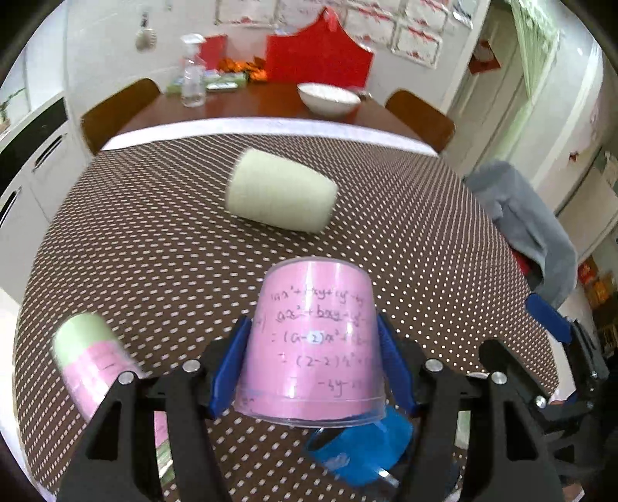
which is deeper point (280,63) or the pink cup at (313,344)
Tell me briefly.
Point (280,63) is deeper.

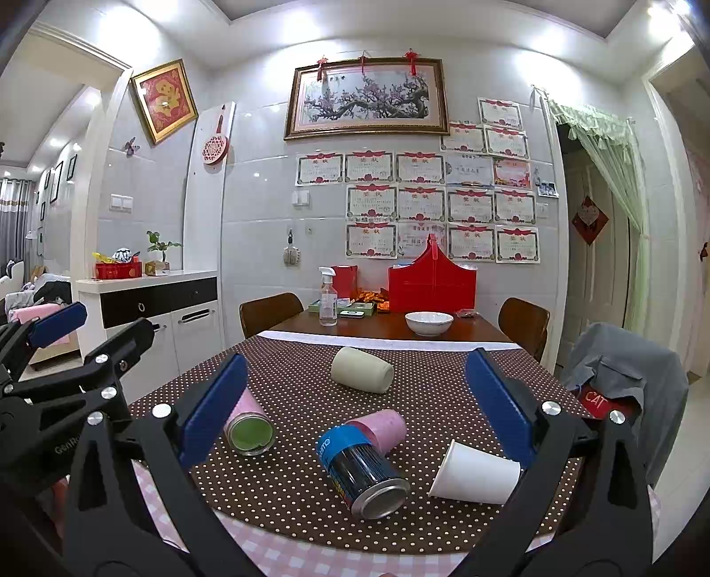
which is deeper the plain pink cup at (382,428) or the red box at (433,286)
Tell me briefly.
The red box is deeper.

